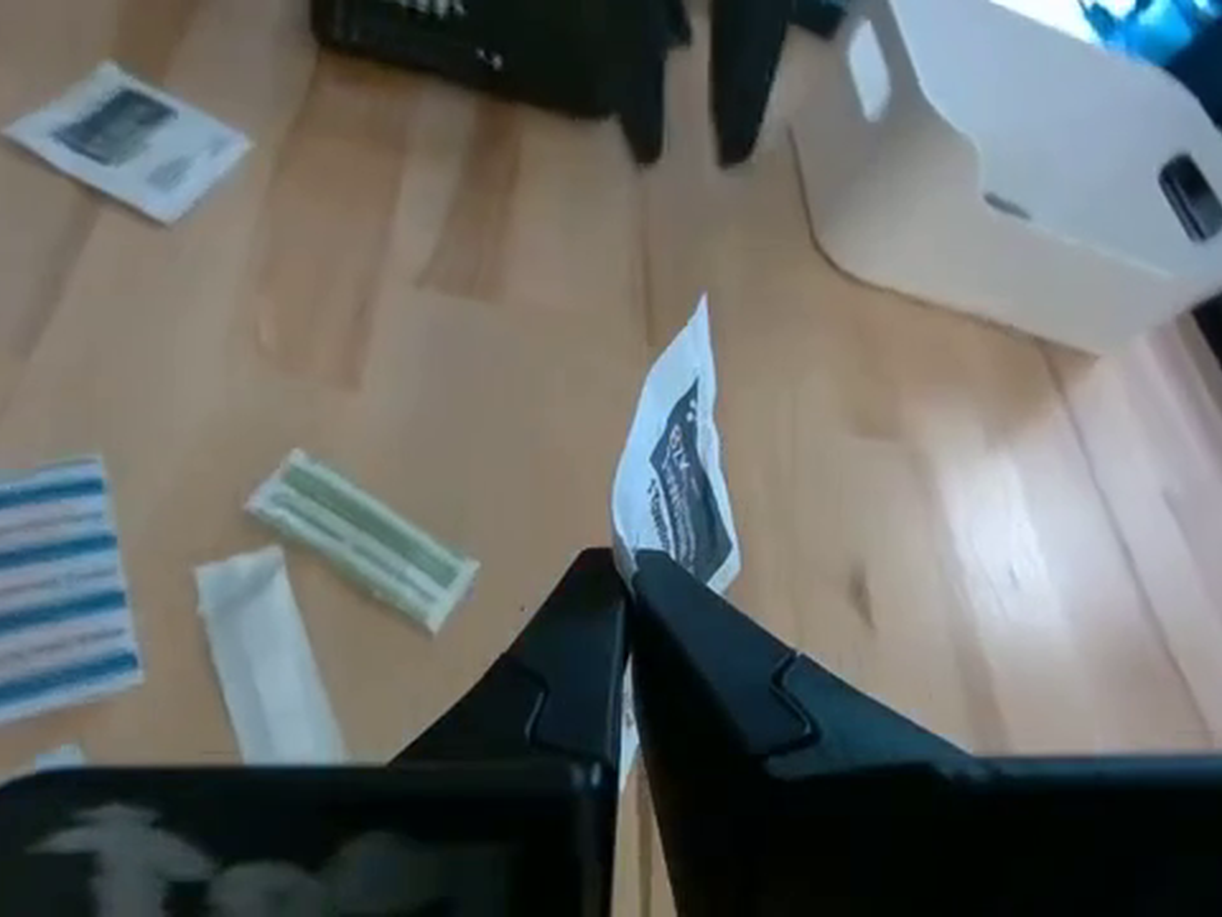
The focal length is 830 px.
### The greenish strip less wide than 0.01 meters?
No

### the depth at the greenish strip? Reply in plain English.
In camera coordinates, the greenish strip has a depth of 0.223 meters.

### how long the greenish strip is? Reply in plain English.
The real-world length of the greenish strip comes to approximately 0.061 meters.

